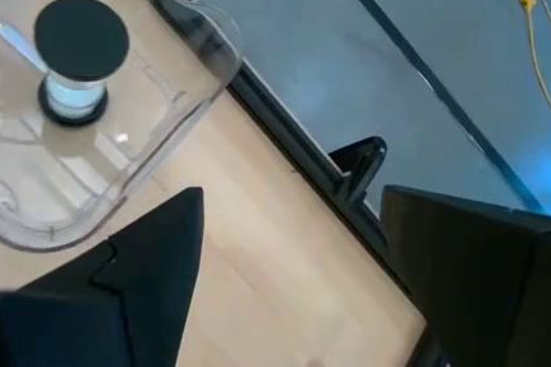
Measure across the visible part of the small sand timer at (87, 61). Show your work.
Actual span ≈ 3.8 cm
Opposite edges: (44, 61), (123, 61)
Span in the image = 123 − 44 = 79 px
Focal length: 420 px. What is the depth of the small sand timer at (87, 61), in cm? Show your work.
Depth = focal length × actual span ÷ span in the image = 420 × 3.8 ÷ 79 = 20.2 cm
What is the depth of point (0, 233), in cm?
26.4
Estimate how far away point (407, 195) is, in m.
0.09
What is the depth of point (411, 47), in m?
1.78
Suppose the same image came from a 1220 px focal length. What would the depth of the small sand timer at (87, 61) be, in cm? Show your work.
Depth = focal length × actual span ÷ span in the image = 1220 × 3.8 ÷ 79 = 58.7 cm
